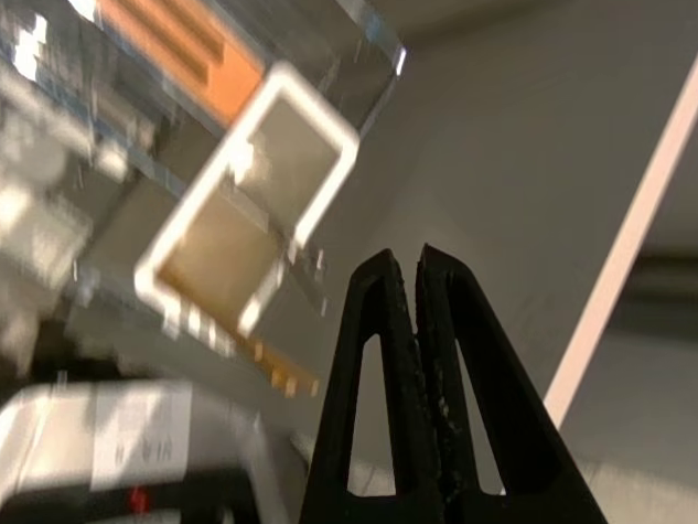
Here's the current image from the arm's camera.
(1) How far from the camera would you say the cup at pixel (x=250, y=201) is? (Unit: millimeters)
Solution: 456mm
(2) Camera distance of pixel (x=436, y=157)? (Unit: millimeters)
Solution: 456mm
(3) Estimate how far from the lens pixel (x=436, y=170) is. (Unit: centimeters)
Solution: 45cm
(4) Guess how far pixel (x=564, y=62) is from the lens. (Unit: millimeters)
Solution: 435mm
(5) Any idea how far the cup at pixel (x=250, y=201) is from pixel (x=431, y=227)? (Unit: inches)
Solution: 5in
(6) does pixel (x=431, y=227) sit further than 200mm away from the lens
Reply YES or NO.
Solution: YES
